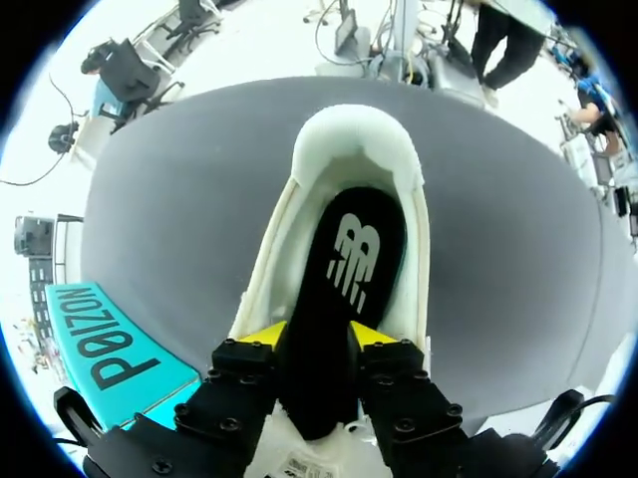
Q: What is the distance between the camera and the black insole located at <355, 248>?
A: 12.6 cm.
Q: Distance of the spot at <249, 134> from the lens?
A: 19.7 cm.
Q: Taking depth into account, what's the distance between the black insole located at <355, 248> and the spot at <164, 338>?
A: 27.8 cm.
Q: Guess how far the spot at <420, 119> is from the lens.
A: 16.5 cm.
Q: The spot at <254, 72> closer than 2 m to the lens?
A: Yep.
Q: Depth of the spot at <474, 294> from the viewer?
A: 14.9 cm.
